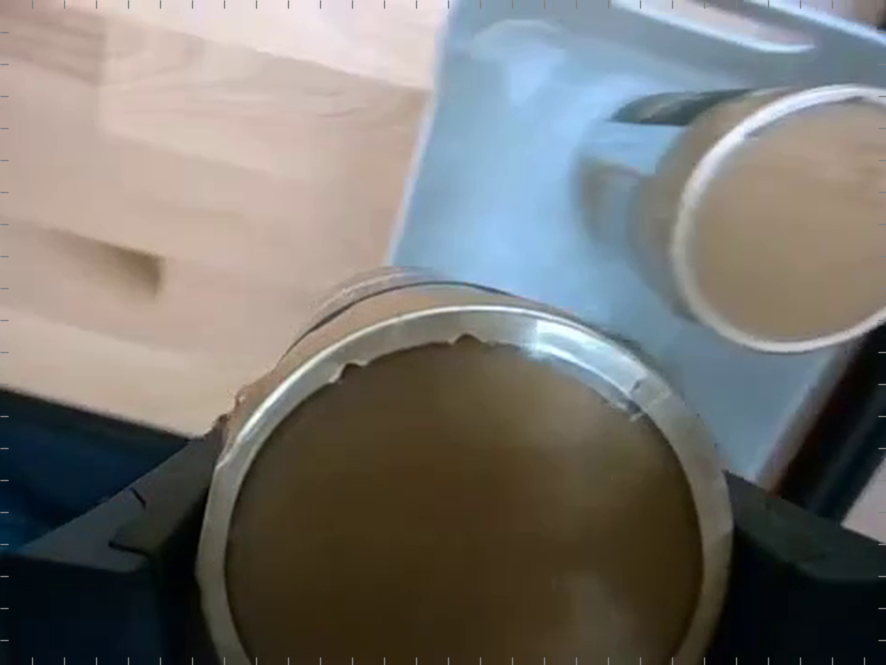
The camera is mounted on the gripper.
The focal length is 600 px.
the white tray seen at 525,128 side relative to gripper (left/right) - right
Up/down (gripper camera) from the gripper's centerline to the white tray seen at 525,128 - up
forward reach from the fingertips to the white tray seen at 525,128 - 151 mm
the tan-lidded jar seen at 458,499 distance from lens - 68 mm
